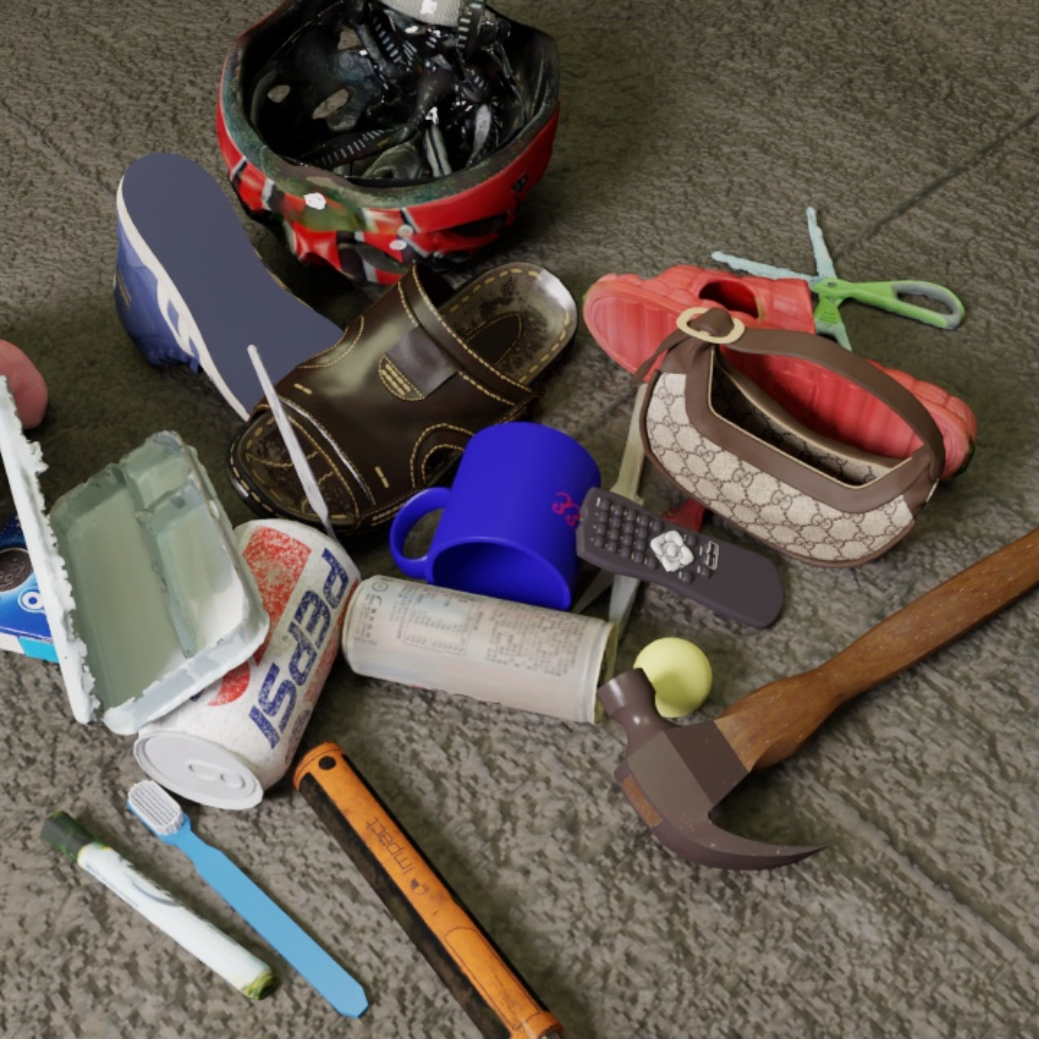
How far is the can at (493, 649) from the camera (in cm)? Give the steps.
Opposite edges: (345, 619), (603, 672)
Physical size parallel to the image plane ≈ 13.6 cm
Apparent size = sqrt((603 - 345)^2 + (672 - 619)^2) = 263 px
Focal length ≈ 1320 px
Depth = focal length * physical size / apparent size = 1320 * 13.6 / 263 = 68.3 cm
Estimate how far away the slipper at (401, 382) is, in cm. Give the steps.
Opposite edges: (252, 509), (555, 277)
Physical size parallel to the image plane ≈ 22.5 cm
Apparent size = sqrt((555 - 252)^2 + (509 - 277)^2) = 382 px
Depth = focal length * physical size / apparent size = 1320 * 22.5 / 382 = 77.7 cm
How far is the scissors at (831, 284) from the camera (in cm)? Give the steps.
Opposite edges: (711, 254), (965, 310)
Physical size parallel to the image plane ≈ 17.1 cm
Apparent size = sqrt((965 - 711)^2 + (310 - 254)^2) = 260 px
Depth = focal length * physical size / apparent size = 1320 * 17.1 / 260 = 86.8 cm
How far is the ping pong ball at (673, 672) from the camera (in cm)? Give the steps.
Opposite edges: (657, 638), (696, 709)
Physical size parallel to the image plane ≈ 4.1 cm
Apparent size = sqrt((696 - 657)^2 + (709 - 638)^2) = 81 px
Depth = focal length * physical size / apparent size = 1320 * 4.1 / 81 = 66.8 cm
